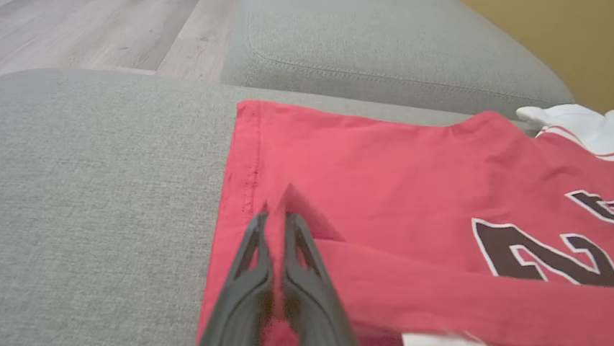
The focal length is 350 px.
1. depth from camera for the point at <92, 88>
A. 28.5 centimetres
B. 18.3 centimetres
A
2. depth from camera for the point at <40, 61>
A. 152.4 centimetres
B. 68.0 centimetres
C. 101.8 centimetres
C
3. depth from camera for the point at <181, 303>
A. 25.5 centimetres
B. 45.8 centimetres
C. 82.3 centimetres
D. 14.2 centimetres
D
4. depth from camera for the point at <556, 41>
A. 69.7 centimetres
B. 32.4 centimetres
A
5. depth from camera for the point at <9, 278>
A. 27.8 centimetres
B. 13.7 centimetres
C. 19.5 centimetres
B
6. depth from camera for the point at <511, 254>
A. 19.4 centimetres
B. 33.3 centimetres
A
